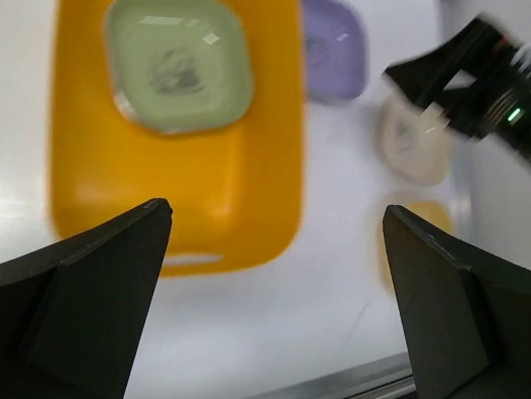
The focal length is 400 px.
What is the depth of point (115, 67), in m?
0.373
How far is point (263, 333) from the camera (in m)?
0.455
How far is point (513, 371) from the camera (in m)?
0.065
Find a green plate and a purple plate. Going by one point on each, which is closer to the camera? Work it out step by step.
Green plate: pixel (180, 61), depth ≈ 42.6 cm
Purple plate: pixel (334, 35), depth ≈ 57.8 cm
Depths: 42.6 < 57.8
Answer: green plate
